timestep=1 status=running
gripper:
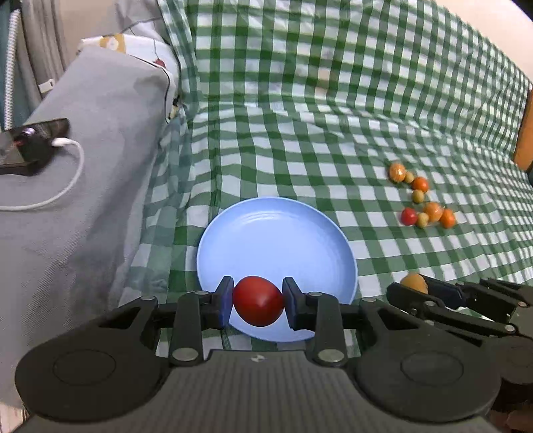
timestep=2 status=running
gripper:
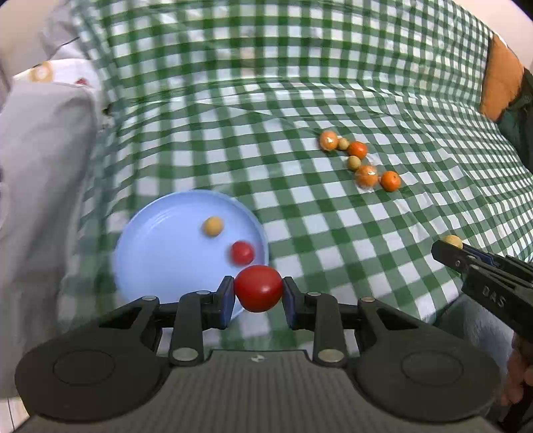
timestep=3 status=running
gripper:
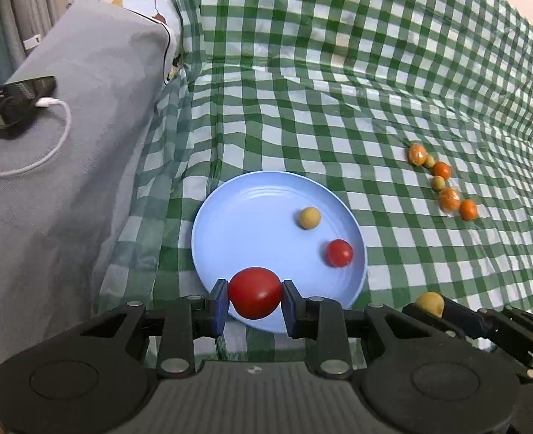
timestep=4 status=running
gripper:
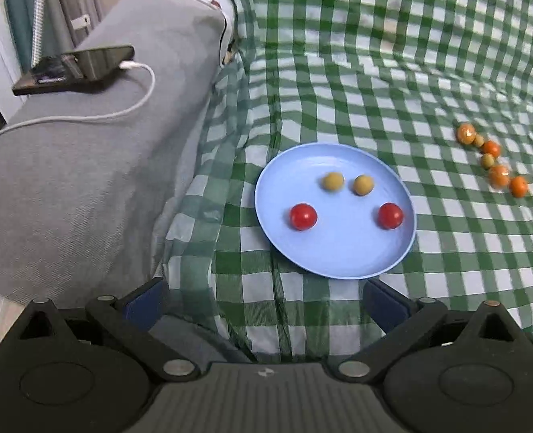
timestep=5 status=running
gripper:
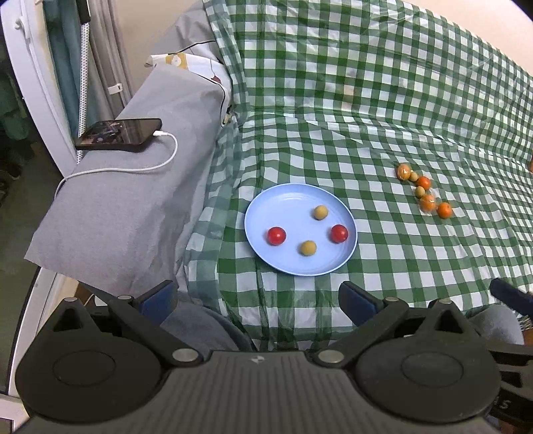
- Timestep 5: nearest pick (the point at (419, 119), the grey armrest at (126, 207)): The grey armrest at (126, 207).
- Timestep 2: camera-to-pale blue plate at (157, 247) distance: 31.8 cm.
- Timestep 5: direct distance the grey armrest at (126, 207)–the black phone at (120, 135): 13.8 cm.
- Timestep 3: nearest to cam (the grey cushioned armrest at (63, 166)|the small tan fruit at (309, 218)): The grey cushioned armrest.
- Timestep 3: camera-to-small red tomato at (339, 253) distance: 30.1 cm.
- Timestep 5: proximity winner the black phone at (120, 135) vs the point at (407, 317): The point at (407, 317).
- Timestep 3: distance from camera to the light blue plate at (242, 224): 31.7 cm.
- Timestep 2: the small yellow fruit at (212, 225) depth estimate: 32.7 cm.
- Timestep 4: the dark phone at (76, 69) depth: 24.5 cm.
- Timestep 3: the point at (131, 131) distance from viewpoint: 31.4 cm.
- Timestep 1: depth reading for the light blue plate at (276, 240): 33.3 cm.
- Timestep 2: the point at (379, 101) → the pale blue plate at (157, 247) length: 63.5 cm.
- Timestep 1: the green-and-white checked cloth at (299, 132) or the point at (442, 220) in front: The point at (442, 220).
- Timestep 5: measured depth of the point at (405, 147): 62.0 cm.
